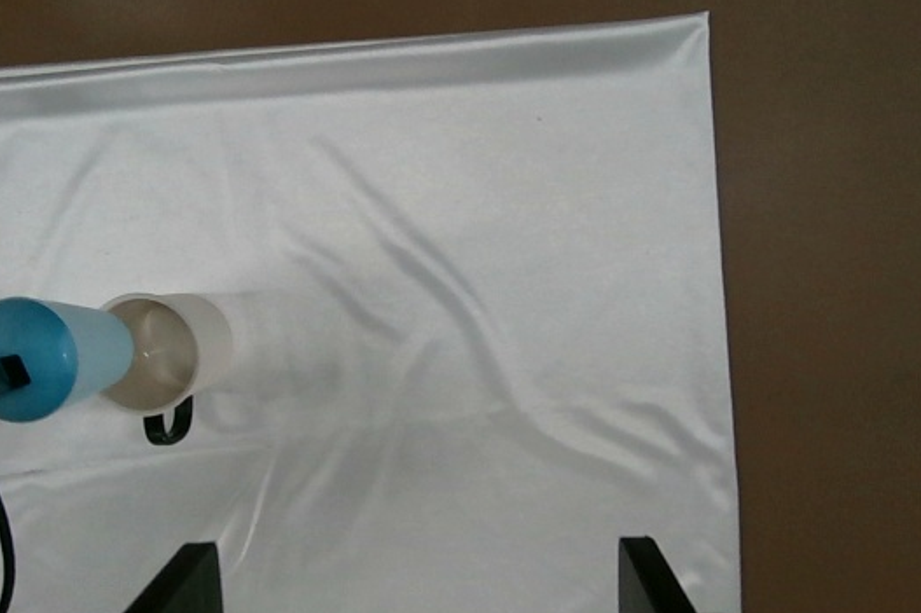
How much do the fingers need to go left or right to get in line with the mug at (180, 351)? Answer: 204 millimetres to the left.
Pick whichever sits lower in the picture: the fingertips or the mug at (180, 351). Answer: The fingertips.
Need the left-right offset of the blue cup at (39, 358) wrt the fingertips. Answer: 221 millimetres to the left.
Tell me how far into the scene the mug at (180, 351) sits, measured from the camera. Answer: Roughly 513 millimetres.
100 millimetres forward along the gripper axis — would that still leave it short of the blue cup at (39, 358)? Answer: Yep.
